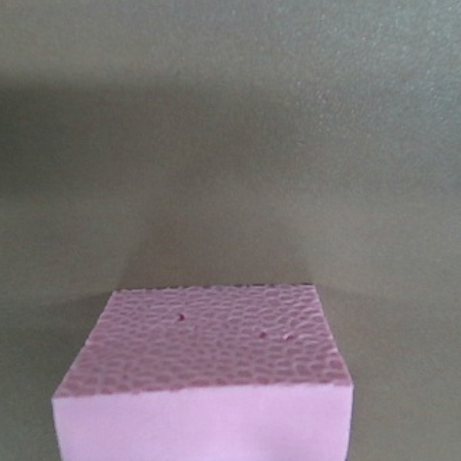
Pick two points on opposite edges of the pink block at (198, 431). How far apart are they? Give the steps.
True span ≈ 5.8 cm
Endpoints: (57, 431), (348, 431)
Span in the image = 348 − 57 = 291 px
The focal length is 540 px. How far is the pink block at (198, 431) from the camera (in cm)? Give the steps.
Depth = focal length × true span / span in the image = 540 × 5.8 / 291 = 10.8 cm
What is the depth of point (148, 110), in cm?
14.5
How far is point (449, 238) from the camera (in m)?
0.158
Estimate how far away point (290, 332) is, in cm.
12.9
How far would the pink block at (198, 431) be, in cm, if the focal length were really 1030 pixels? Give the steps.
Depth = focal length × true span / span in the image = 1030 × 5.8 / 291 = 20.5 cm
